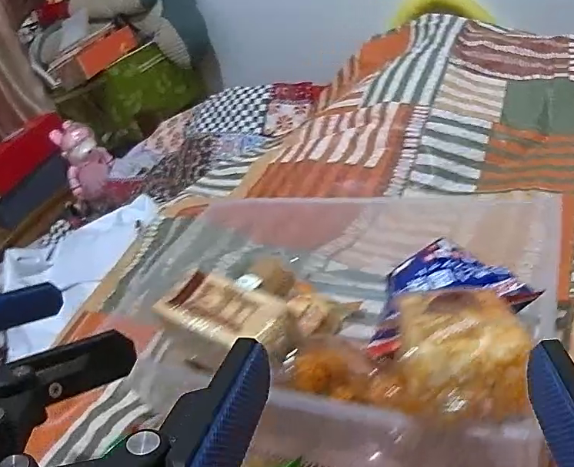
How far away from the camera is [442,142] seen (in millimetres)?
526

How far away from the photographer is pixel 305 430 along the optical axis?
0.668 ft

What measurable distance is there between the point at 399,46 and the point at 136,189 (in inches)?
25.45

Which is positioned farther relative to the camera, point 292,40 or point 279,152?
point 292,40

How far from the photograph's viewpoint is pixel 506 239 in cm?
25.9

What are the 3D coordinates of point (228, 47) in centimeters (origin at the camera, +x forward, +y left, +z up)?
(178.6, 25.8, 72.5)

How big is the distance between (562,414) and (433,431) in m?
0.089

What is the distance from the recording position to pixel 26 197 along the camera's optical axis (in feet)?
3.600

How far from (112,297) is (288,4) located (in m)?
1.425

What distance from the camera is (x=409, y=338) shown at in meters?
0.166

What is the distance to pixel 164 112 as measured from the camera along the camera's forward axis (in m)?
1.695

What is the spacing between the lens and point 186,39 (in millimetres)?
1653

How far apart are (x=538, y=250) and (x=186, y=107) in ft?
5.635

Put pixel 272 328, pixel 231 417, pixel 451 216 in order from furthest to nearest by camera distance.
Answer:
1. pixel 451 216
2. pixel 272 328
3. pixel 231 417

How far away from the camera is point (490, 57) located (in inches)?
23.84

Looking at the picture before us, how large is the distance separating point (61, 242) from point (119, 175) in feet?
0.966

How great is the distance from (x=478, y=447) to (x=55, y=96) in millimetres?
1876

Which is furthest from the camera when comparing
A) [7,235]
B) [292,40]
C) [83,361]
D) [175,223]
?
[292,40]

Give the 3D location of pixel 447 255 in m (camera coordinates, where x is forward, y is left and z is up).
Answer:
(0.253, -0.088, -0.012)

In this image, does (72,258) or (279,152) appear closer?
(279,152)

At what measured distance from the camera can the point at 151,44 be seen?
162.2 cm

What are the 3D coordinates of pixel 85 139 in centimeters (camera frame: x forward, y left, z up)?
(108.8, 50.7, 22.2)

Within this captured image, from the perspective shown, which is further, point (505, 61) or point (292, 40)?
point (292, 40)
